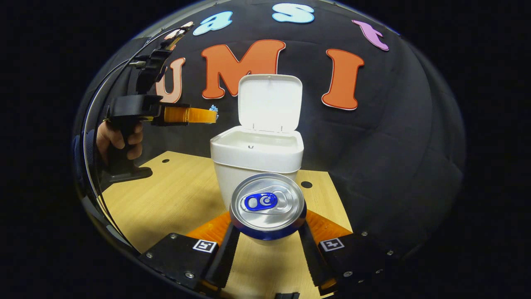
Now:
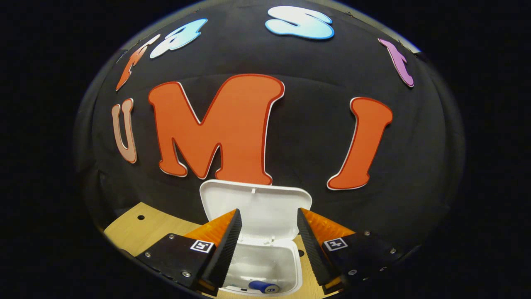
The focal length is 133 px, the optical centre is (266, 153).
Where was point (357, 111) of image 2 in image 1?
[332, 55]
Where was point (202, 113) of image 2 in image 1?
[240, 57]
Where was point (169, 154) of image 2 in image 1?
[214, 83]
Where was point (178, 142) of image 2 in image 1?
[222, 74]
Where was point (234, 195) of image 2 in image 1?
[257, 83]
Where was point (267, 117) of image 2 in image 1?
[277, 57]
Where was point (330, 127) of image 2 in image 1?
[315, 63]
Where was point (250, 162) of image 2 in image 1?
hidden
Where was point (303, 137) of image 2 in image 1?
[299, 67]
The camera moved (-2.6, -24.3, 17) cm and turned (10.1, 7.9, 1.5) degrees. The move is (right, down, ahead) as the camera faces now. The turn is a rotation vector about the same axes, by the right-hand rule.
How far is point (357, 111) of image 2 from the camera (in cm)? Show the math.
Match in image 1: (332, 55)
Lens distortion: too large to triangulate
Depth by eye ≈ 24.1 cm
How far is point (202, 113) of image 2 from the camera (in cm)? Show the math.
Match in image 1: (240, 57)
Lens distortion: too large to triangulate
Depth by eye ≈ 25.2 cm
